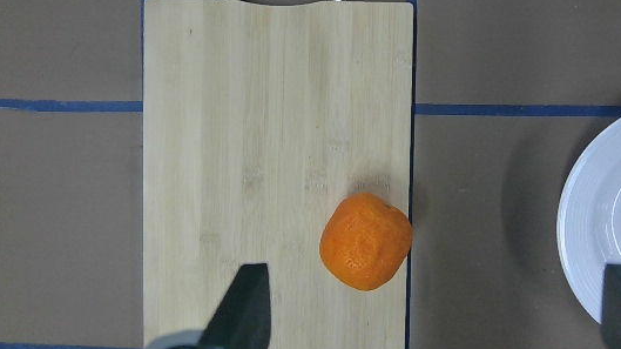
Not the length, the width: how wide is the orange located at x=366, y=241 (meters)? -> 0.068 meters
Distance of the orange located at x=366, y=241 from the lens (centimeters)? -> 42.8 centimeters
